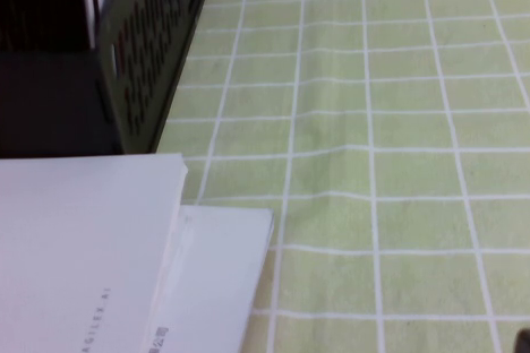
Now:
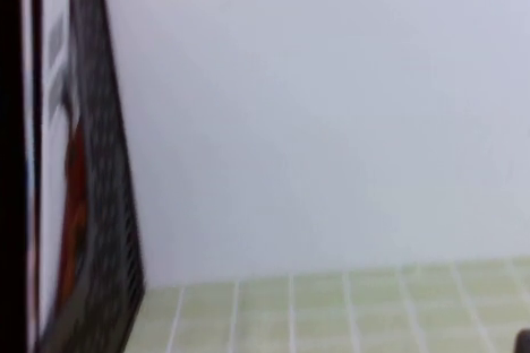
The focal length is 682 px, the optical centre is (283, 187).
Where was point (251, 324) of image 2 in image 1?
[321, 31]
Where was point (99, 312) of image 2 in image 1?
[159, 2]
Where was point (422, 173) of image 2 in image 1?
out of view
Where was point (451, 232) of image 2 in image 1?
out of view
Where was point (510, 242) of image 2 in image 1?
out of view
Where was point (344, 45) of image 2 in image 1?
out of view
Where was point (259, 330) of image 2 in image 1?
[330, 37]
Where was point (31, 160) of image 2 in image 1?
out of view
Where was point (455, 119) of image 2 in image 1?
out of view
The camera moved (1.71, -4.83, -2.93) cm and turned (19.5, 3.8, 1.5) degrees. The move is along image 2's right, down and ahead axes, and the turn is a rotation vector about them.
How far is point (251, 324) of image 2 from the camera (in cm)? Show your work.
Same point in image 1: (321, 31)
Lens distortion: small
Corrected for the turn = (321, 31) rotated by (-19.5, -3.8, -1.5) degrees = (274, 266)
Disparity in y = 266 - 324 = -58 px
Pixels from centre = 266 - 187 = 79 px
Depth = (focal length * move down - pixels from centre * move ahead) / disparity = (682 * (-4.83) - 79 * (-2.93)) / (-58) = (-3294.06 - (-231.47)) / (-58) = -3062.59 / (-58) = 52.8 cm
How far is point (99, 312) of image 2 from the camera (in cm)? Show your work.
Same point in image 1: (159, 2)
Lens distortion: small
Corrected for the turn = (159, 2) rotated by (-19.5, -3.8, -1.5) degrees = (114, 242)
Disparity in y = 242 - 312 = -70 px
Pixels from centre = 242 - 187 = 55 px
Depth = (focal length * move down - pixels from centre * move ahead) / disparity = (682 * (-4.83) - 55 * (-2.93)) / (-70) = (-3294.06 - (-161.15)) / (-70) = -3132.91 / (-70) = 44.8 cm
